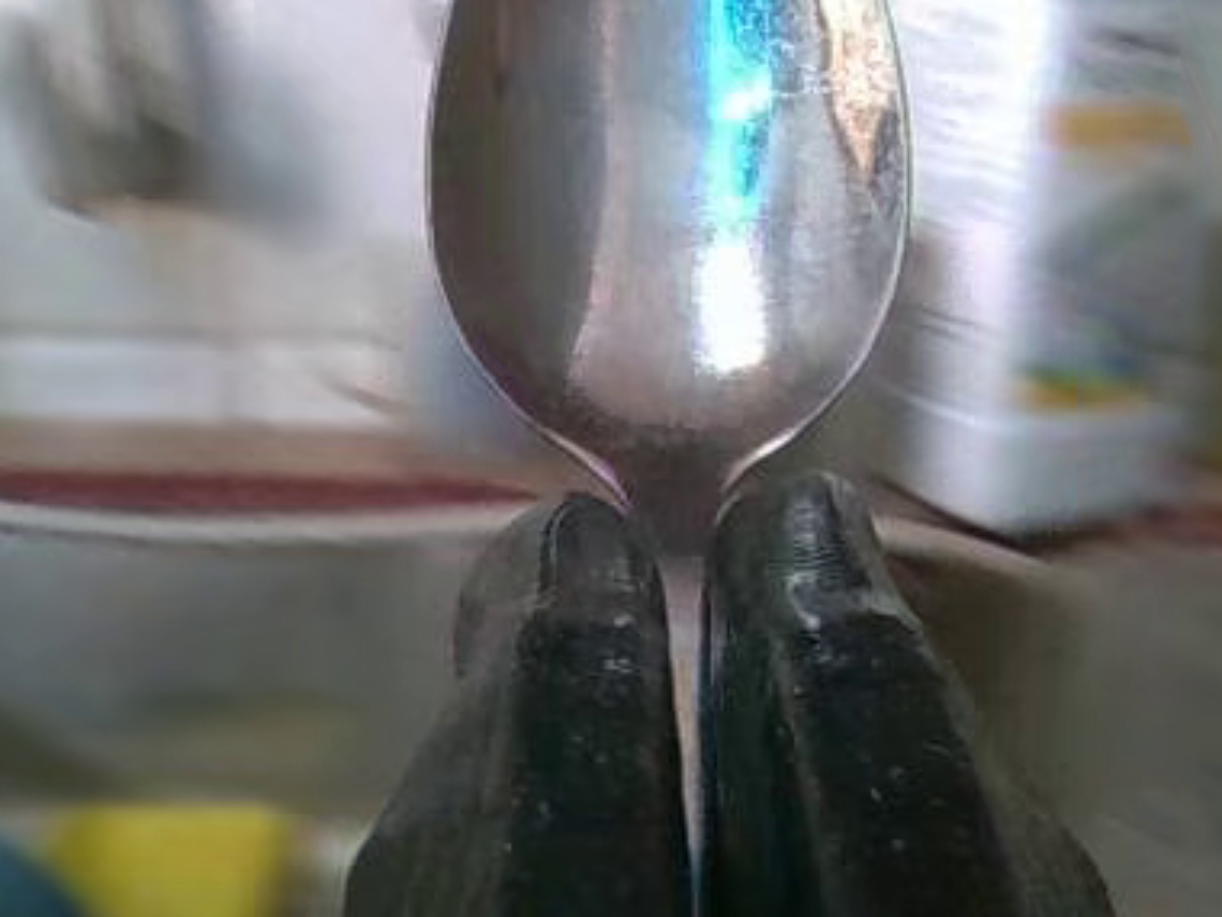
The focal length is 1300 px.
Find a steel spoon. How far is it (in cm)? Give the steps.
Position in the image: (667, 120)
Edge pixels: (432, 230), (902, 230)
Span in the image = 902 - 432 = 470 px
Actual span ≈ 4.2 cm
Distance = focal length × actual span / span in the image = 1300 × 4.2 / 470 = 11.6 cm
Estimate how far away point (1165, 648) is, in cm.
38.4
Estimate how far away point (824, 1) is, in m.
0.118
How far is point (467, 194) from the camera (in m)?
0.118
